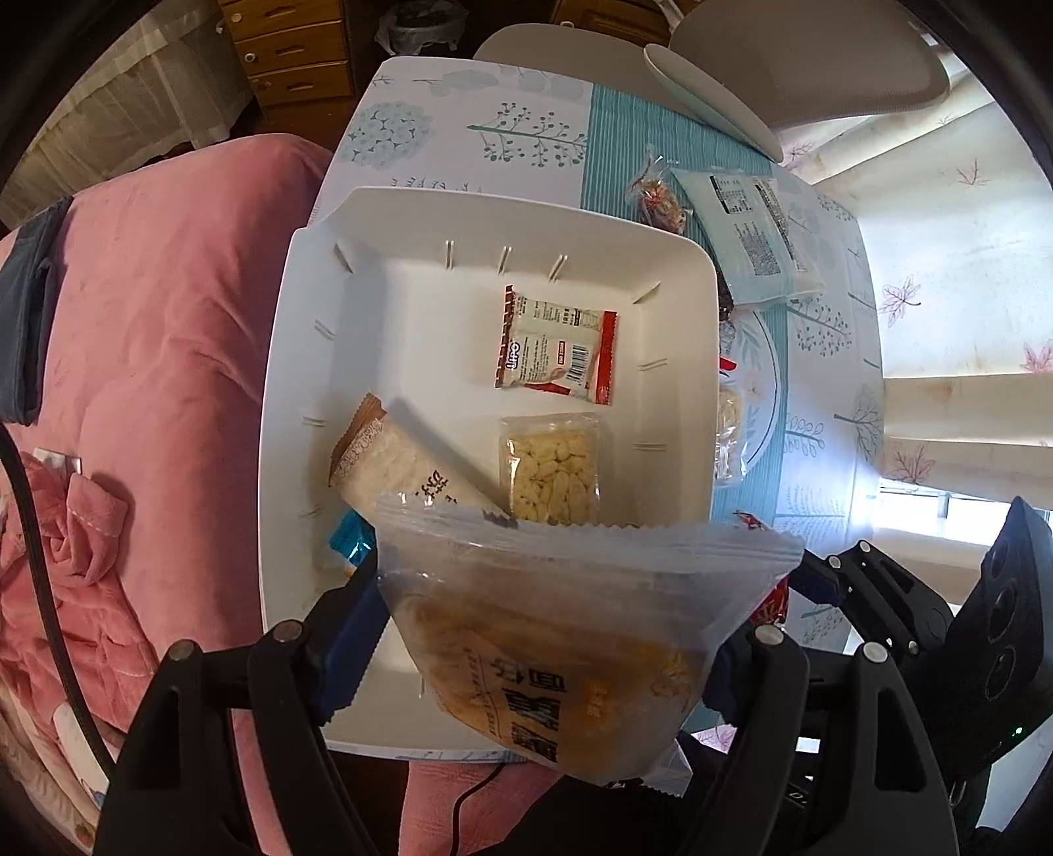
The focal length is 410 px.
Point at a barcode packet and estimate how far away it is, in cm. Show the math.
Pixel: (557, 351)
Edges: (550, 391), (564, 306)
Size in pixels = sqrt((564 - 550)**2 + (391 - 306)**2) = 86 px
Real size ~ 5.9 cm
Distance from the camera = focal length * real size / size in pixels = 410 * 5.9 / 86 = 28.1 cm
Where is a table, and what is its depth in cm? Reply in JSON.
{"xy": [460, 125], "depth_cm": 26.6}
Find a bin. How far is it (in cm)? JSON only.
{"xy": [684, 277], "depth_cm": 23.2}
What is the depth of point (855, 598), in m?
0.127
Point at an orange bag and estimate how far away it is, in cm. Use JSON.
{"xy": [560, 666], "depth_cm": 7.7}
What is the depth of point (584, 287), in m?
0.284
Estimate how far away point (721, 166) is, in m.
0.317
